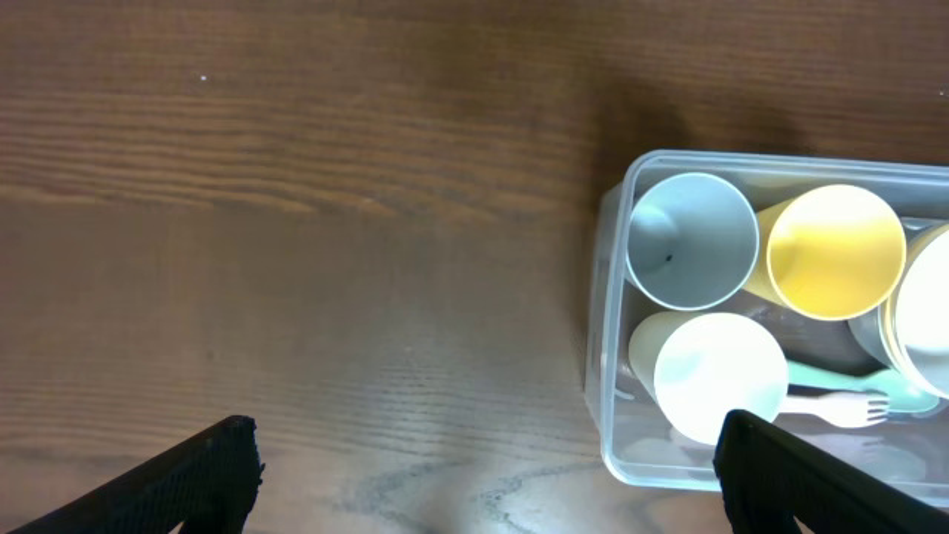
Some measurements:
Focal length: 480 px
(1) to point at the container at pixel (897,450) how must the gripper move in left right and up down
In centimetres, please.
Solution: Roughly 32.5 cm right and 21.7 cm down.
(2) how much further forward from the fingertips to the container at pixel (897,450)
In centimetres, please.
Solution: 19.9 cm ahead.
